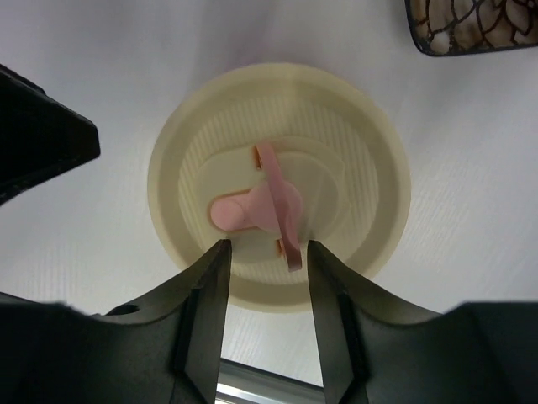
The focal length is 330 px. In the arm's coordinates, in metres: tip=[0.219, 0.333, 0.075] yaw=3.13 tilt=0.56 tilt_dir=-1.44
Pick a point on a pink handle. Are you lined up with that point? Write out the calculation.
Pink handle: pixel (275, 197)
Spot straight below the gripper: (268, 246)
Gap right in the picture ≈ 0.004 m
Gap up in the picture ≈ 0.025 m
Picture right, in the arm's axes = (cos(yaw), sin(yaw)) = (cos(3.13), sin(3.13)) = (-1.000, 0.012)
Picture up, in the arm's axes = (-sin(yaw), cos(yaw)) = (-0.012, -1.000)
Move = gap right · picture right + gap up · picture up = 0.004 · (-1.000, 0.012) + 0.025 · (-0.012, -1.000) = (-0.004, -0.025) m
Goal = tip + move = (0.219, 0.333) + (-0.004, -0.025) = (0.215, 0.308) m
Distance to move = √((-0.004)² + (-0.025)²) = 0.025 m
Lined up (within 0.02 m)? 0.025 ≥ 0.02, so no
